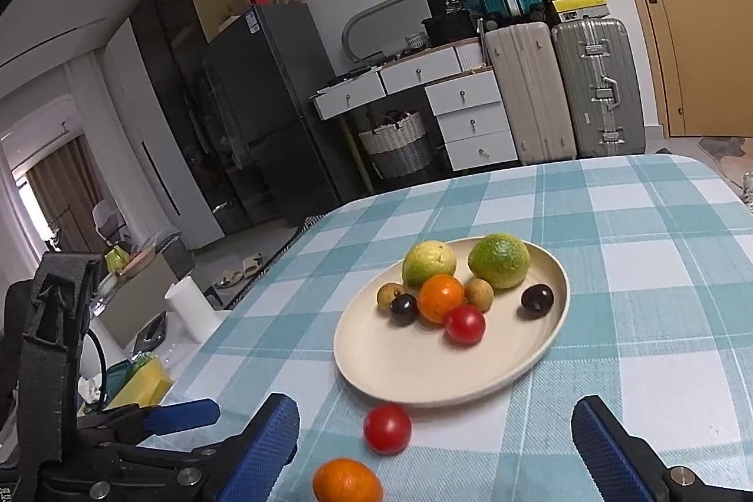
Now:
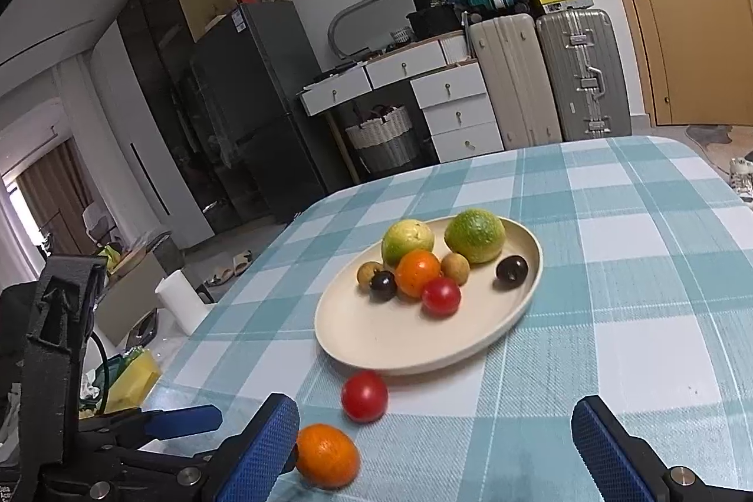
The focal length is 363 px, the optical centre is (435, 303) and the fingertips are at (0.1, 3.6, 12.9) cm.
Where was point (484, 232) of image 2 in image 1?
[509, 259]
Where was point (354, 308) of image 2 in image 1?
[374, 332]
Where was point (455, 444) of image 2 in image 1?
[480, 480]
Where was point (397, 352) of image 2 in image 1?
[420, 382]
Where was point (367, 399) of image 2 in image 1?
[390, 432]
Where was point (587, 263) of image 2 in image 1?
[611, 293]
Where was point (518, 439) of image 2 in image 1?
[542, 475]
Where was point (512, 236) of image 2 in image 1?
[537, 262]
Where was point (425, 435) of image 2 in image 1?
[449, 470]
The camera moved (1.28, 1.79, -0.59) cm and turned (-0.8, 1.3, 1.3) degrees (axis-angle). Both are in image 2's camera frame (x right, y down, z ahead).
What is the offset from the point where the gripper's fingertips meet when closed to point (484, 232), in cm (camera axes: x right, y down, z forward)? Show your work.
In image 1: (509, 259)
Lens distortion: small
Corrected for the turn = (509, 259) rotated by (0.8, -1.3, -1.3) degrees = (500, 252)
Disparity in y = 252 − 232 = 20 px
Pixels from centre = 252 − 303 = -51 px
Depth = (focal length × move down − pixels from centre × move ahead) ÷ disparity = (363 × 1.79 − (-51) × (-0.59)) ÷ 20 = (649.77 − 30.09) ÷ 20 = 619.68 ÷ 20 = 31.0 cm
Right of the camera = (x − centre x) × depth ÷ focal length = (484 − 435) × 31.0 ÷ 363 = 4.2 cm
Down from the camera = (y − centre y) × depth ÷ focal length = (232 − 303) × 31.0 ÷ 363 = -6.1 cm
Offset = (right, down, depth) − fingertips = (4.2, -6.1, 31.0) − (0.1, 3.6, 12.9) = (4.1, -9.7, 18.1) cm
Between the fingers? no
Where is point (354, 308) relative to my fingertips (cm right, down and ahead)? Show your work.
In image 1: (374, 332)
Lens distortion: small
Corrected for the turn = (374, 332) rotated by (0.8, -1.3, -1.3) degrees = (366, 328)
Disparity in y = 328 − 308 = 20 px
Pixels from centre = 328 − 303 = 25 px
Depth = (focal length × move down − pixels from centre × move ahead) ÷ disparity = (363 × 1.79 − 25 × (-0.59)) ÷ 20 = (649.77 − (-14.75)) ÷ 20 = 664.52 ÷ 20 = 33.2 cm
Right of the camera = (x − centre x) × depth ÷ focal length = (354 − 435) × 33.2 ÷ 363 = -7.4 cm
Down from the camera = (y − centre y) × depth ÷ focal length = (308 − 303) × 33.2 ÷ 363 = 0.5 cm
Offset = (right, down, depth) − fingertips = (-7.4, 0.5, 33.2) − (0.1, 3.6, 12.9) = (-7.5, -3.1, 20.3) cm
Between the fingers? no
